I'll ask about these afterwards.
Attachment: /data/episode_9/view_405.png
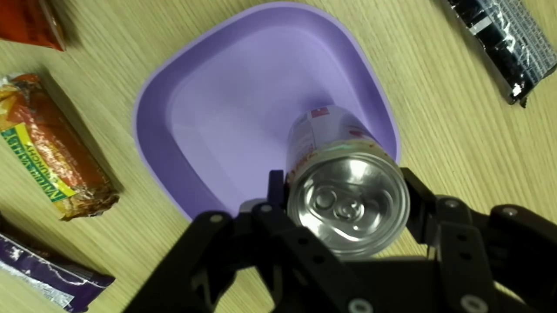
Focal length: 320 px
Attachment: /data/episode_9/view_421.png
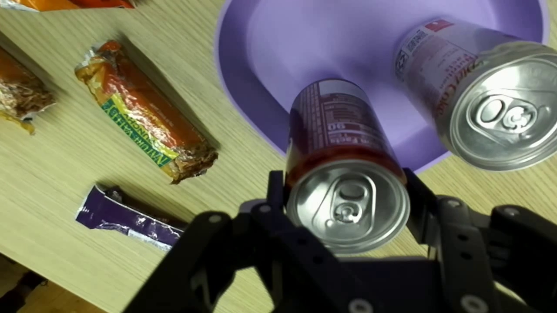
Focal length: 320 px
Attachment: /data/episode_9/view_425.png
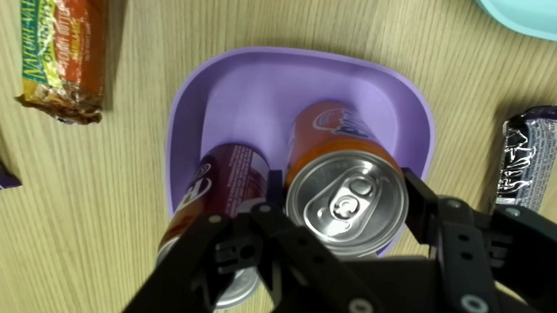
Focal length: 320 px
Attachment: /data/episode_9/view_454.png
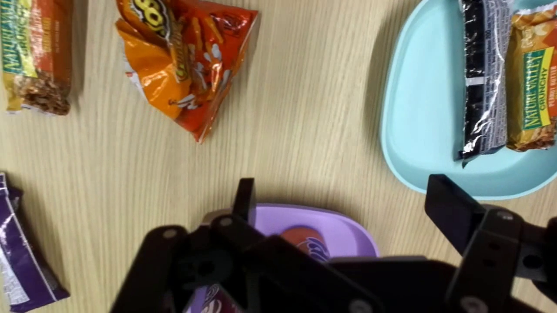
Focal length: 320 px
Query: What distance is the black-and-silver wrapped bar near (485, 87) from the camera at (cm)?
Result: 27.0 centimeters.
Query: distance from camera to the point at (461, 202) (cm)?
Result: 13.2 centimeters.
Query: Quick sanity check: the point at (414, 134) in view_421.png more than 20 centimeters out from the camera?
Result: Yes.
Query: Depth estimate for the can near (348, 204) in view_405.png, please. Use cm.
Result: 13.7 centimeters.
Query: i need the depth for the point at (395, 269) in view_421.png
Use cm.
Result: 9.5 centimeters.
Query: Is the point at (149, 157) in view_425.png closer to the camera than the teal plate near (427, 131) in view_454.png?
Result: Yes.
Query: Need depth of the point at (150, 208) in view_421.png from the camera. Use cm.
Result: 32.6 centimeters.
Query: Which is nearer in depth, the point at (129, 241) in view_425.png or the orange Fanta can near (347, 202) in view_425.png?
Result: The orange Fanta can near (347, 202) in view_425.png.
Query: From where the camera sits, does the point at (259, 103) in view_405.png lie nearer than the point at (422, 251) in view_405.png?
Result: Yes.
